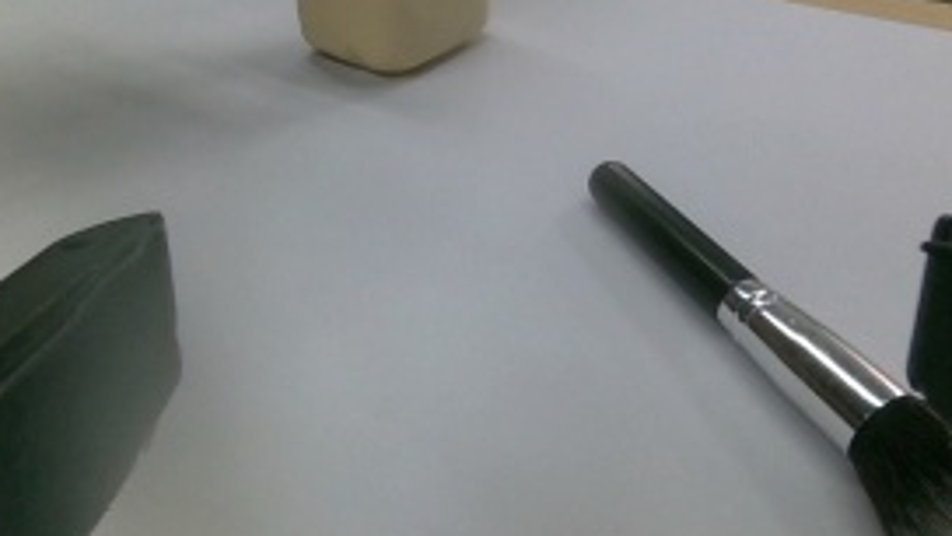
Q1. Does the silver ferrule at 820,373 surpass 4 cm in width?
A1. no

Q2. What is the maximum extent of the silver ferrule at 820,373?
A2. 4.8 cm

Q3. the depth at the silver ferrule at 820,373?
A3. 18.5 cm

